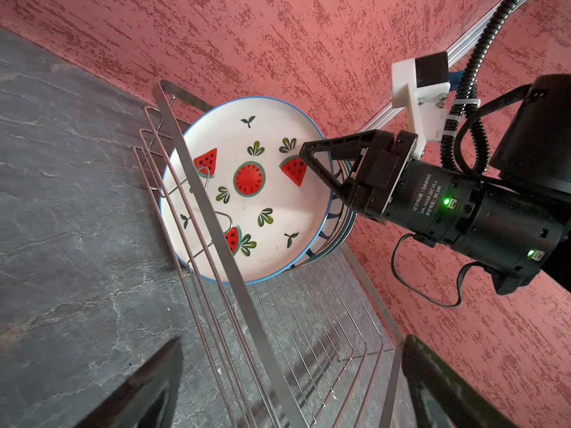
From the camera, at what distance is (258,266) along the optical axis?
10.05 inches

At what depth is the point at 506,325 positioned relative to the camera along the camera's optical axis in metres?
0.594

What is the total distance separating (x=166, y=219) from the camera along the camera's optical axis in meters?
0.286

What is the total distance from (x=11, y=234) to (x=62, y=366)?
0.105 meters

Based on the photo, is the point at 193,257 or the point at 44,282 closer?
the point at 44,282

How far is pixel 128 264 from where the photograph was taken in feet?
0.812

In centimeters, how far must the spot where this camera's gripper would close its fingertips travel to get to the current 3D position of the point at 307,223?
16.7

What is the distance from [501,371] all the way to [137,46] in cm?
101.7

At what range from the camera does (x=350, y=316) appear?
55.0cm

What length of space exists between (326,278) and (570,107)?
0.490 metres

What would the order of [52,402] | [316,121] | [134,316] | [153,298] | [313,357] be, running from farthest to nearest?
[316,121] → [313,357] → [153,298] → [134,316] → [52,402]

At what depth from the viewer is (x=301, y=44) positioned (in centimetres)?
49.4

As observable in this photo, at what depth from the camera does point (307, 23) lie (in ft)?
1.527

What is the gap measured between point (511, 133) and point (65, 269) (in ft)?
1.163

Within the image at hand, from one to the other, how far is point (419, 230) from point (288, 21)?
44.6 centimetres

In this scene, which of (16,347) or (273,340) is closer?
(16,347)

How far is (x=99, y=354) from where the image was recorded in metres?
0.189

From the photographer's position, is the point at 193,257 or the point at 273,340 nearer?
the point at 193,257

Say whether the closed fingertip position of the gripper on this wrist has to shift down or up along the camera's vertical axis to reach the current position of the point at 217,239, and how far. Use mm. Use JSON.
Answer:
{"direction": "up", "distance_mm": 30}

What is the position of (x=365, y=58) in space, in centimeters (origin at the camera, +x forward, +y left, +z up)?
(59.7, -20.3, 36.7)

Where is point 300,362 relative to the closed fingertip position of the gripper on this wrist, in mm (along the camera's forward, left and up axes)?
(254, -20, -150)

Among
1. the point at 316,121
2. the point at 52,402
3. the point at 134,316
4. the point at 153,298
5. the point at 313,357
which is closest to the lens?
the point at 52,402

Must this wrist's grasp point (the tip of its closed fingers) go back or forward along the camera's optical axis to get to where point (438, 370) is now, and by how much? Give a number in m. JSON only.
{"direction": "back", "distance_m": 0.022}

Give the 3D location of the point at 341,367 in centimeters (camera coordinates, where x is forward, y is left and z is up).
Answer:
(41.4, -9.7, -24.7)

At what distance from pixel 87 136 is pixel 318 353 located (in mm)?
429

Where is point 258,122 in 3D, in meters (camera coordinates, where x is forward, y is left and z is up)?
(0.299, 0.033, 0.106)

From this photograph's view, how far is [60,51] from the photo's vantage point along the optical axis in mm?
358
